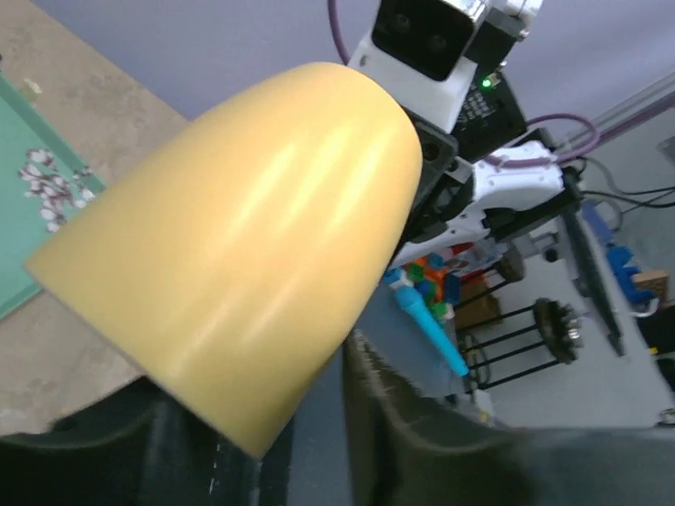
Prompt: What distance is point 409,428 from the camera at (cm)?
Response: 6.7

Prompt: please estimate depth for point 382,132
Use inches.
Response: 5.0

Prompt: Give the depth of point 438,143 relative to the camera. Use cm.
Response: 21.3

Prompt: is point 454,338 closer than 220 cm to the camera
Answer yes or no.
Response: yes

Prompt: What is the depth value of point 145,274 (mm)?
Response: 86

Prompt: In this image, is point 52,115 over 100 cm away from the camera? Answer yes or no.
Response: no

